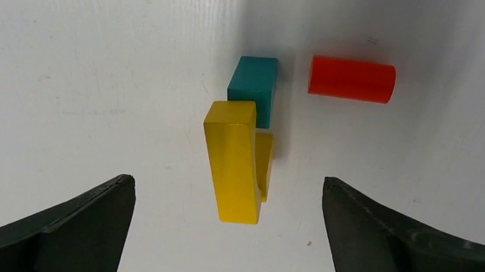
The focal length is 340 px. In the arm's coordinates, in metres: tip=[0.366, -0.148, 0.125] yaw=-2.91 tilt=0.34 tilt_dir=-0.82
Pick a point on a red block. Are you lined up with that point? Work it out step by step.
Red block: at (351, 79)
Going straight down, the gripper lands at: (241, 138)
Gap right in the picture ≈ 0.059 m
Gap up in the picture ≈ 0.015 m
Picture right, in the arm's axes = (cos(yaw), sin(yaw)) = (cos(-2.91), sin(-2.91)) = (-0.973, -0.230)
Picture up, in the arm's axes = (-sin(yaw), cos(yaw)) = (0.230, -0.973)
Move = gap right × picture right + gap up × picture up = 0.059 × (-0.973, -0.230) + 0.015 × (0.230, -0.973) = (-0.054, -0.028) m
New position = tip + move = (0.366, -0.148) + (-0.054, -0.028) = (0.312, -0.176) m
Distance to move = √((-0.054)² + (-0.028)²) = 0.061 m
Lined up (within 0.02 m)? 0.061 ≥ 0.02, so no
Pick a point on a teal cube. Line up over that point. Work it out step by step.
Teal cube: at (254, 89)
Going straight down, the gripper lands at: (241, 138)
Gap right in the picture ≈ 0.003 m
Gap up in the picture ≈ 0.017 m
Picture right, in the arm's axes = (cos(yaw), sin(yaw)) = (cos(-2.91), sin(-2.91)) = (-0.973, -0.230)
Picture up, in the arm's axes = (-sin(yaw), cos(yaw)) = (0.230, -0.973)
Move = gap right × picture right + gap up × picture up = 0.003 × (-0.973, -0.230) + 0.017 × (0.230, -0.973) = (0.001, -0.017) m
New position = tip + move = (0.366, -0.148) + (0.001, -0.017) = (0.367, -0.165) m
Distance to move = √(0.001² + (-0.017)²) = 0.017 m
Lined up to begin with (within 0.02 m)? 0.017 < 0.02, so yes
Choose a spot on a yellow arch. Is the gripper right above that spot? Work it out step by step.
Yellow arch: at (232, 165)
Going straight down, the gripper lands at: (241, 138)
Gap right in the picture ≈ -0.004 m
Gap up in the picture ≈ -0.018 m
Picture right, in the arm's axes = (cos(yaw), sin(yaw)) = (cos(-2.91), sin(-2.91)) = (-0.973, -0.230)
Picture up, in the arm's axes = (-sin(yaw), cos(yaw)) = (0.230, -0.973)
Move = gap right × picture right + gap up × picture up = -0.004 × (-0.973, -0.230) + (-0.018) × (0.230, -0.973) = (0.000, 0.018) m
New position = tip + move = (0.366, -0.148) + (0.000, 0.018) = (0.366, -0.130) m
Distance to move = √(0.000² + 0.018²) = 0.018 m
Lined up (within 0.02 m)? 0.018 < 0.02, so yes
